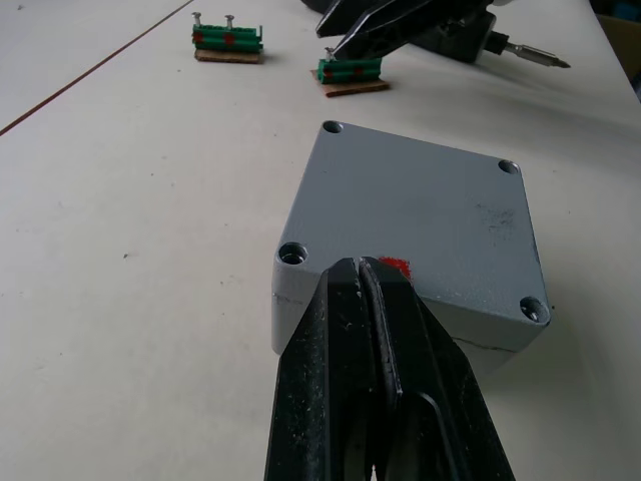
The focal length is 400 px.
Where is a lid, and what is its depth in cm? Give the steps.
Pixel: (421, 205)
Edge pixels: (299, 190), (539, 267)
Size in pixels = sqrt((539 - 299)^2 + (267 - 190)^2) = 252 px
Real size: about 7.4 cm
Distance from the camera = focal length * real size / size in pixels = 400 * 7.4 / 252 = 11.7 cm
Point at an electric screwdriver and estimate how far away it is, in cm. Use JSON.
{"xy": [470, 42], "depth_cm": 30.6}
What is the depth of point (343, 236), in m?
0.112
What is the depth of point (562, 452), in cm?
13.5
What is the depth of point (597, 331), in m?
0.168
